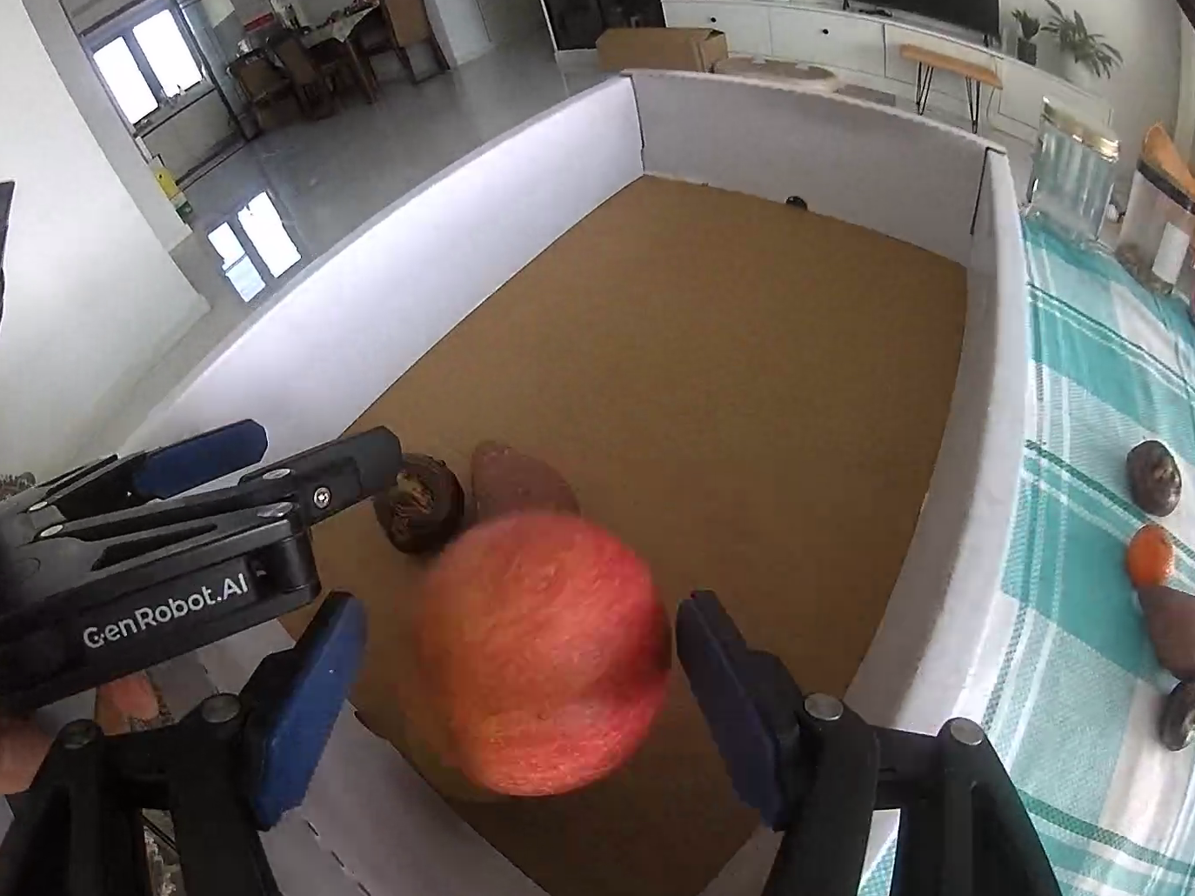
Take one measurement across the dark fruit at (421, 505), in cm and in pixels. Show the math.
Physical size ~ 4.3 cm
Endpoints: (394, 545), (448, 468)
Apparent size = sqrt((448 - 394)**2 + (545 - 468)**2) = 94 px
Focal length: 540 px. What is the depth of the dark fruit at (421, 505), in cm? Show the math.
Depth = focal length * physical size / apparent size = 540 * 4.3 / 94 = 24.7 cm
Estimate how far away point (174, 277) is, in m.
1.58
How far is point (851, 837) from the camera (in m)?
0.04
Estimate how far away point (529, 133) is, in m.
0.30
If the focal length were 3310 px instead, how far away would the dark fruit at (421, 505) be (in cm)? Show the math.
Depth = focal length * physical size / apparent size = 3310 * 4.3 / 94 = 151.4 cm
